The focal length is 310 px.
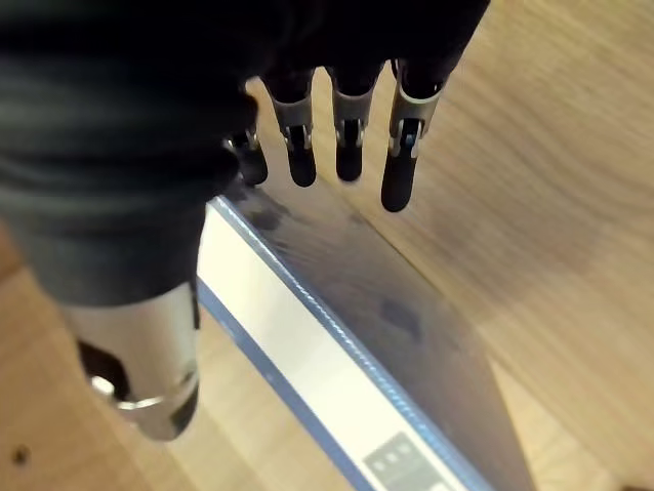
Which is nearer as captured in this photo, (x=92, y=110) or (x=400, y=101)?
(x=92, y=110)

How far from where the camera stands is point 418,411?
9.6 cm

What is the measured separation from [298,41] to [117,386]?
0.074 m

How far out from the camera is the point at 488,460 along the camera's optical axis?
103 millimetres

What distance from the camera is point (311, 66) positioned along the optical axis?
68mm

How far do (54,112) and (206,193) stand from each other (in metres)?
0.019

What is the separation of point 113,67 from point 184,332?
0.044 meters

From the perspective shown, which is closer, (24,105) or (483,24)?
(24,105)

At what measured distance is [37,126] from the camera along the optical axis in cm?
3.6

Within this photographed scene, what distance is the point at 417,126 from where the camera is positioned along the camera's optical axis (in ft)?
0.410

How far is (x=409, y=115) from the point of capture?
119 mm

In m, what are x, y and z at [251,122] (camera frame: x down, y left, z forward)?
(-0.021, 0.013, 0.054)

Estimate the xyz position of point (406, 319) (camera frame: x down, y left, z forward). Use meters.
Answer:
(0.035, -0.038, 0.147)

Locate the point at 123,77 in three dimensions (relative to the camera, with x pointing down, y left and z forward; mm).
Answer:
(-20, 24, 36)

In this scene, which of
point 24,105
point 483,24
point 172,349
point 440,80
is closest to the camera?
point 24,105

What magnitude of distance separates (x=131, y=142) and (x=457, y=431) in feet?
0.396

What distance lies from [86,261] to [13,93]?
2.2 cm

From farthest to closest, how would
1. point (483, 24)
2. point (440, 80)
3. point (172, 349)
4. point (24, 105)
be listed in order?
point (483, 24)
point (440, 80)
point (172, 349)
point (24, 105)

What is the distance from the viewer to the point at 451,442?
0.098 m

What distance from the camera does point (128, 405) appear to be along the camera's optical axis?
5.8 centimetres

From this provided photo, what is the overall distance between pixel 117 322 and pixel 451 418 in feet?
0.348

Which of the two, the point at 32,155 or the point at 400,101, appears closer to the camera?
the point at 32,155

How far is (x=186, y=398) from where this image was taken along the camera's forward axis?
6.4 cm
